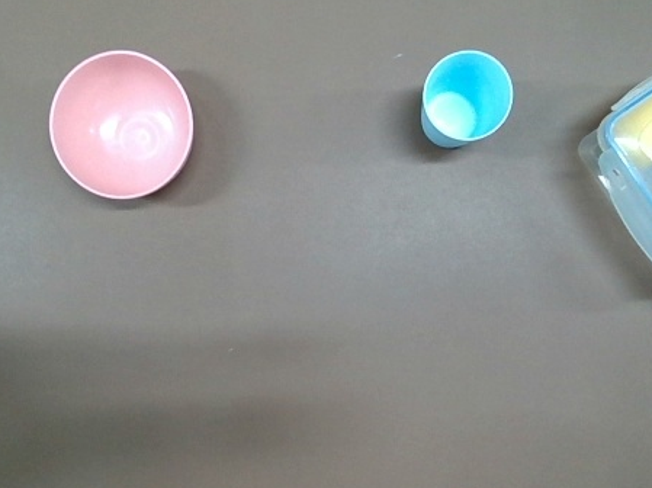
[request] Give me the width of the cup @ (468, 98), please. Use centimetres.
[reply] 8.4
